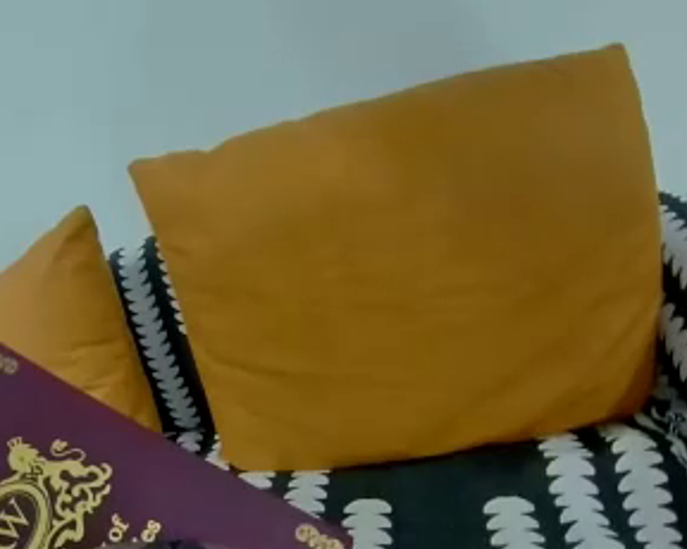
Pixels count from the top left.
Operator: What depth would a depth sensor at the camera report for the point at (x=301, y=44) (cm)? Just the number.
Robot: 44.9
Operator: Order the point at (x=87, y=103) and the point at (x=382, y=354) by distance to the camera: which is closest?
Robot: point at (x=382, y=354)
Operator: The point at (x=139, y=177) — depth (cm)? Just the number.
Robot: 34.0
Operator: Estimate depth: the point at (x=380, y=232). Report lengths in cm. Just the number.
Robot: 31.3
Operator: Work out how far the point at (x=10, y=342) is from the camera's viewpoint. Report lengths in cm. Just the number.
Robot: 29.7
Operator: Length of the straight line joining the point at (x=10, y=342) and the point at (x=87, y=103) (cm)? Just the number.
Robot: 35.8
